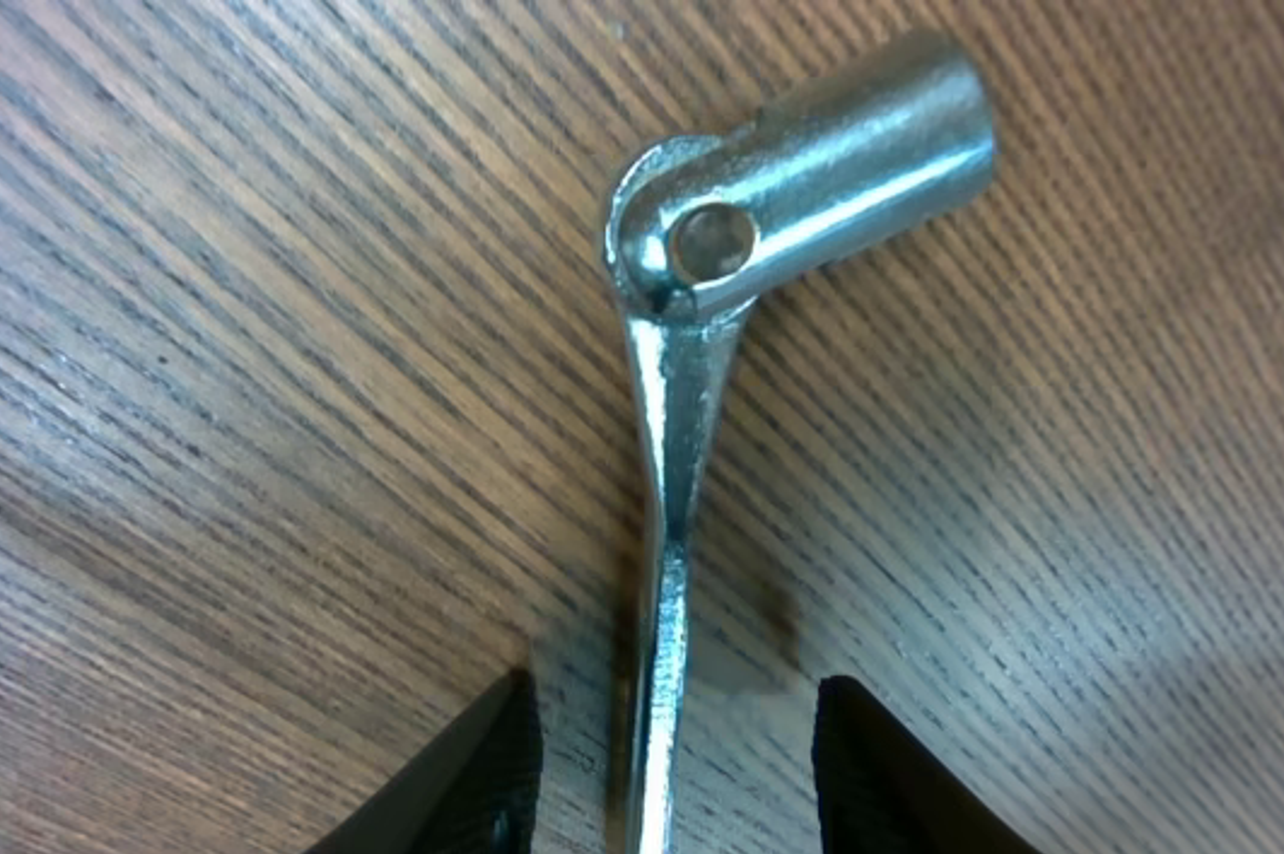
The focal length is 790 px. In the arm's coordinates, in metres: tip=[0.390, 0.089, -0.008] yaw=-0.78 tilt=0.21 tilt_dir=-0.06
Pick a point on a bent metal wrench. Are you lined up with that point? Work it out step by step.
Bent metal wrench: at (744, 206)
Going straight down, the gripper lands at: (674, 707)
Offset right in the picture: about 0.005 m
Offset up in the picture: about 0.059 m
Picture right, in the arm's axes = (cos(yaw), sin(yaw)) = (cos(-0.78), sin(-0.78)) = (0.711, -0.703)
Picture up, in the arm's axes = (-sin(yaw), cos(yaw)) = (0.703, 0.711)
Move = offset right * picture right + offset up * picture up = 0.005 * (0.711, -0.703) + 0.059 * (0.703, 0.711) = (0.045, 0.038) m
Goal = tip + move = (0.390, 0.089) + (0.045, 0.038) = (0.435, 0.127) m
Length of the move = sqrt(0.045^2 + 0.038^2) = 0.059 m
Lined up (within 0.02 m)? 0.059 >= 0.02, so no
